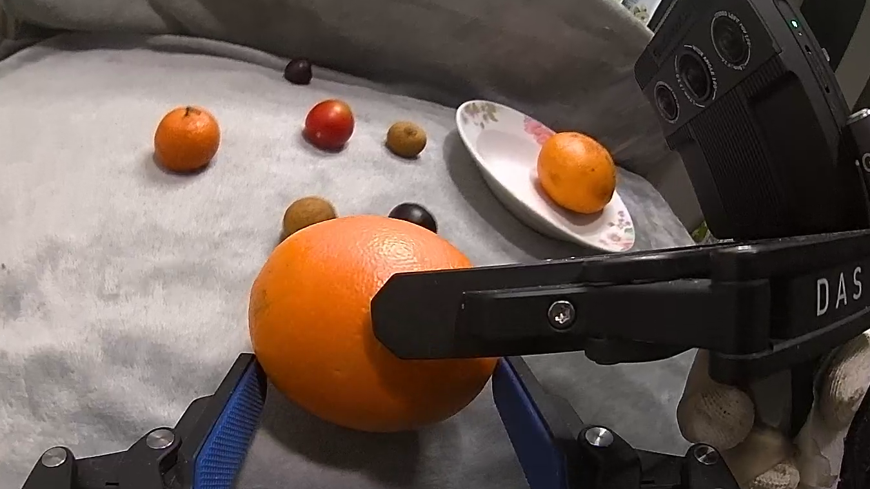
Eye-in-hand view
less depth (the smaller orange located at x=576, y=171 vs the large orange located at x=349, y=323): the large orange
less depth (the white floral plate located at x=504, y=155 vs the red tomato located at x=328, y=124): the red tomato
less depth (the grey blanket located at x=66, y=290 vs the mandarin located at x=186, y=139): the grey blanket
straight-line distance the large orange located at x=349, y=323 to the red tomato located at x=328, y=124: 17.7 cm
